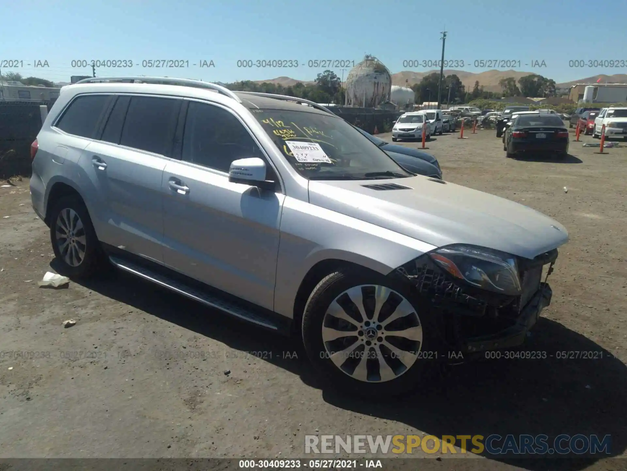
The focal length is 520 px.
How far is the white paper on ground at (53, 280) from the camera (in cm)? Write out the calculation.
Opposite edges: (38, 282), (68, 284)
Real size ≈ 29.4 cm
Size in the image = √((68 − 38)² + (284 − 282)²) = 30 px
Distance = focal length × real size / size in the image = 520 × 29.4 / 30 = 509.6 cm
